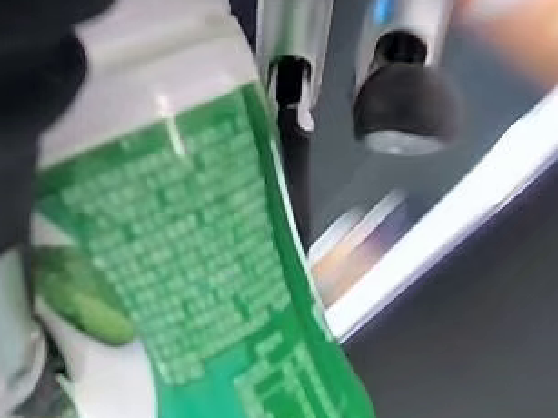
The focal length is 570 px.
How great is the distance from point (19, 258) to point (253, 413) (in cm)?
5.0

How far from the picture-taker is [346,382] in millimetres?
110

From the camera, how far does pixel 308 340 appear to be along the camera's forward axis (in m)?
0.102

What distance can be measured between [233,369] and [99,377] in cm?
2.2

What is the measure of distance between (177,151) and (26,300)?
0.030 m

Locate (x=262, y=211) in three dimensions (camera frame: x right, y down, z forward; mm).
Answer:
(-3, 0, 94)

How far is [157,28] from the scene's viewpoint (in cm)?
8.1

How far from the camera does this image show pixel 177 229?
3.46 inches

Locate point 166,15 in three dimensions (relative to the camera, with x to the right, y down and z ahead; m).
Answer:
(-0.016, -0.028, 0.082)

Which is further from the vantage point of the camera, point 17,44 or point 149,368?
point 149,368

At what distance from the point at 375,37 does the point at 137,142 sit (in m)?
0.057

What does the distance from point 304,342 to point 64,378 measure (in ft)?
0.137

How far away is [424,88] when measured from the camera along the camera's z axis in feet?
0.371

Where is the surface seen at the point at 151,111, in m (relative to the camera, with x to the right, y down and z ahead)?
(-0.018, -0.014, 0.081)

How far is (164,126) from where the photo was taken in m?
0.083

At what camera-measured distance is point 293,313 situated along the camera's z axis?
100 millimetres

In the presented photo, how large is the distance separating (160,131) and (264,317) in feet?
0.120

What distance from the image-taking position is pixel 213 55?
0.086m

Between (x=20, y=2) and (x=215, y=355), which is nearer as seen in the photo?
(x=20, y=2)

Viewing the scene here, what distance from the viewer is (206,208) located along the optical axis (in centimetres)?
8.9

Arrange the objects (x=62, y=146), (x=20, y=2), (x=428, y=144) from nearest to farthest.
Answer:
(x=20, y=2) → (x=62, y=146) → (x=428, y=144)

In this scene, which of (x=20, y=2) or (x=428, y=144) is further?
(x=428, y=144)

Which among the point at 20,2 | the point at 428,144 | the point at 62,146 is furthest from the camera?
the point at 428,144
